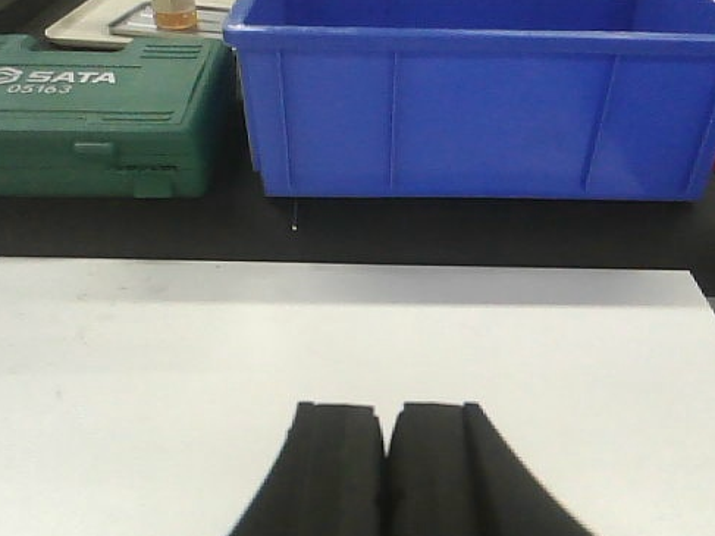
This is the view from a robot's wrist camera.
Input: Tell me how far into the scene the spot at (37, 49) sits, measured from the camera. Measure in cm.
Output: 84.6
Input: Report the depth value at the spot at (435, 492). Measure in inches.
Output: 3.6
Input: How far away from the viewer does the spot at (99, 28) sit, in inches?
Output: 42.8
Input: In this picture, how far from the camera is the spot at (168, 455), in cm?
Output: 51.1
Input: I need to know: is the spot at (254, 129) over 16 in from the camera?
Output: yes
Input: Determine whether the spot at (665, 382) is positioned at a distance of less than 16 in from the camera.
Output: no
